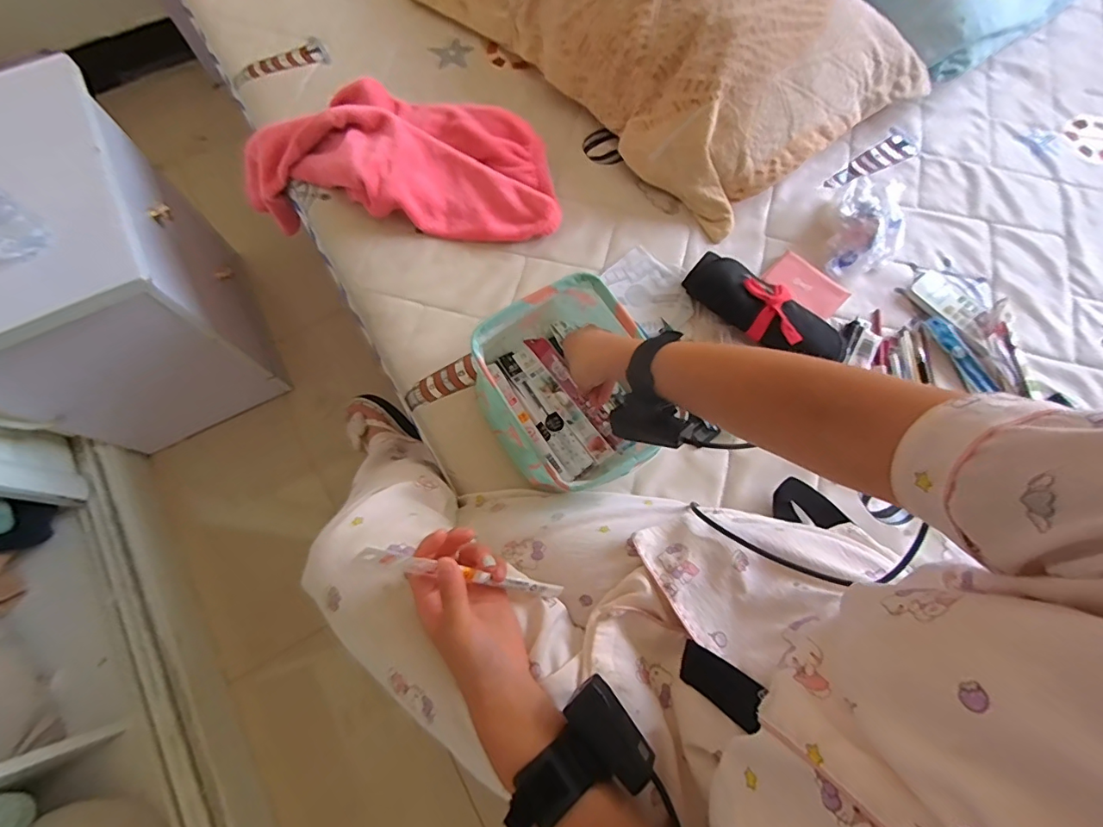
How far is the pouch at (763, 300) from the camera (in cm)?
62.7
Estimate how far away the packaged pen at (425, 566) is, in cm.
37.9
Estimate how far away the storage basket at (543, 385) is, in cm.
55.4
